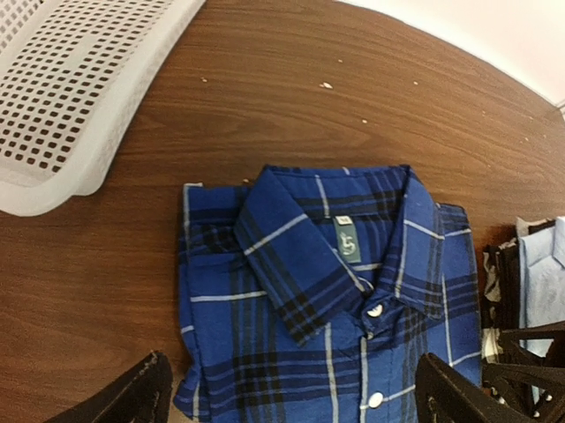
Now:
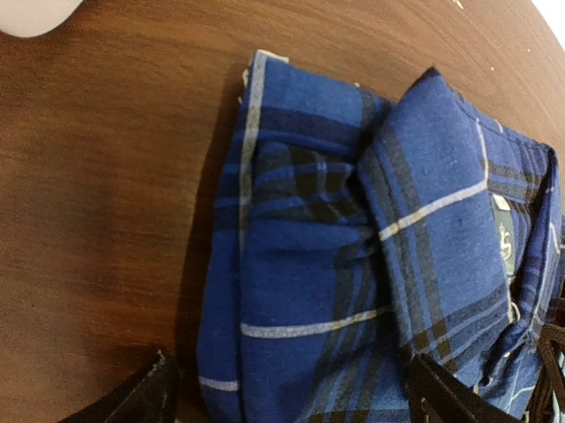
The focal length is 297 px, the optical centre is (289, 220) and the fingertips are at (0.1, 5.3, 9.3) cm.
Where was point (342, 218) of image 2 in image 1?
[225, 250]
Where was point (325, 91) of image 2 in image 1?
[214, 196]
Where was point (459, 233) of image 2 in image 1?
[293, 244]
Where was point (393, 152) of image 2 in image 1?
[245, 215]
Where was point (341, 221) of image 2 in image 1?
[225, 251]
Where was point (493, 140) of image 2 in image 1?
[335, 183]
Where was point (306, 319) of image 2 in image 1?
[216, 293]
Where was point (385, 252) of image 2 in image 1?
[248, 261]
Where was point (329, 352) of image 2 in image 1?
[235, 310]
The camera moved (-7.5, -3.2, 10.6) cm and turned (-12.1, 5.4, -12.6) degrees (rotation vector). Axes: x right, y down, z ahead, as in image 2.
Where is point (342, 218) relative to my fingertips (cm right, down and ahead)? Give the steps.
Match in image 1: (225, 250)
Lens distortion: small
Without the rotation = (225, 250) rotated by (12.1, -5.4, 12.6) degrees = (196, 169)
Shift in x = 196 - 342 = -146 px
Pixels from centre = 196 - 289 = -93 px
Depth = (focal length * move right - pixels from centre * move ahead) / shift = (297 * (-7.5) - (-93) * 10.6) / (-146) = (-2227.5 - (-985.8)) / (-146) = -1241.7 / (-146) = 8.5 cm
Right of the camera = (x - centre x) * depth / focal length = (342 - 289) * 8.5 / 297 = 1.5 cm
Down from the camera = (y - centre y) * depth / focal length = (218 - 220) * 8.5 / 297 = -0.1 cm
From the fingertips = (right, down, depth) - fingertips = (1.5, -0.1, 8.5) - (0.1, 5.3, 9.3) = (1.4, -5.4, -0.8) cm
Between the fingers? no
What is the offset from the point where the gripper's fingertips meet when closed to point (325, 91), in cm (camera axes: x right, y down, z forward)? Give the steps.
Match in image 1: (214, 196)
Lens distortion: small
Without the rotation = (214, 196) rotated by (12.1, -5.4, 12.6) degrees = (194, 109)
Shift in x = 194 - 325 = -131 px
Pixels from centre = 194 - 289 = -95 px
Depth = (focal length * move right - pixels from centre * move ahead) / shift = (297 * (-7.5) - (-95) * 10.6) / (-131) = (-2227.5 - (-1007)) / (-131) = -1220.5 / (-131) = 9.3 cm
Right of the camera ~ 1.2 cm
Down from the camera ~ -4.4 cm
From the fingertips = (right, down, depth) - fingertips = (1.2, -4.4, 9.3) - (0.1, 5.3, 9.3) = (1.1, -9.7, 0.0) cm
Between the fingers? no
